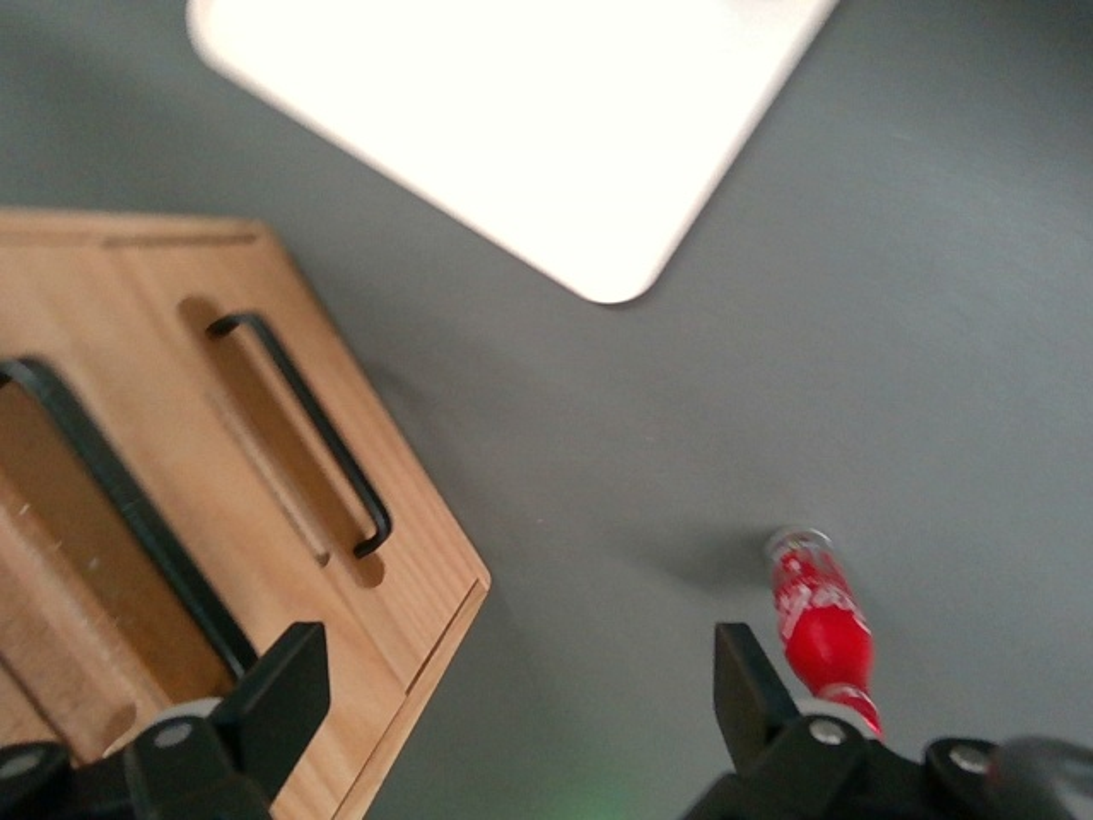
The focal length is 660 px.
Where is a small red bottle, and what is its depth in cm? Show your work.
Position in the image: (825, 632)
Edge pixels: (785, 647), (867, 623)
Size in pixels = sqrt((867 - 785)**2 + (647 - 623)**2) = 85 px
Actual size ~ 5.1 cm
Depth = focal length * actual size / size in pixels = 660 * 5.1 / 85 = 39.6 cm
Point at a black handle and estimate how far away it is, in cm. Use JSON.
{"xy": [248, 316], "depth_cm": 39.8}
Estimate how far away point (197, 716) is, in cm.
11.2
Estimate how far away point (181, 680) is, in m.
0.269
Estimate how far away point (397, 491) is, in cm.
49.7
